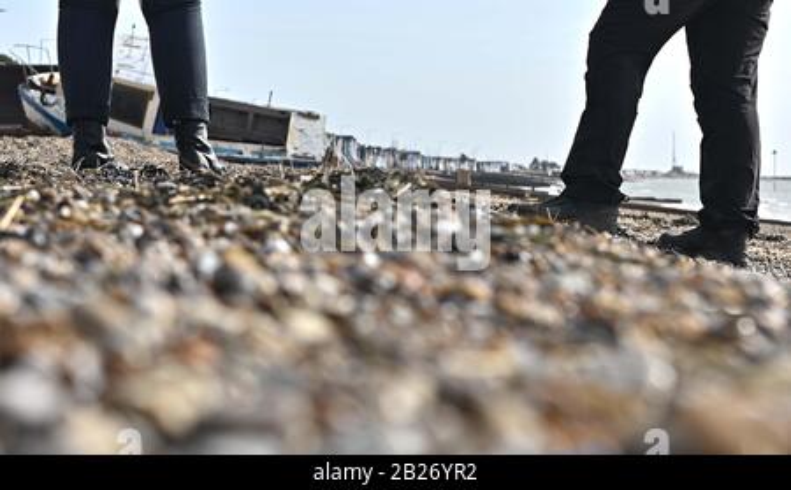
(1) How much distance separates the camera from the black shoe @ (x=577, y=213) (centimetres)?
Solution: Depth: 326 centimetres.
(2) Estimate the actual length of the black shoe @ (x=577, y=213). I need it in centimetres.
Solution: close to 27 centimetres
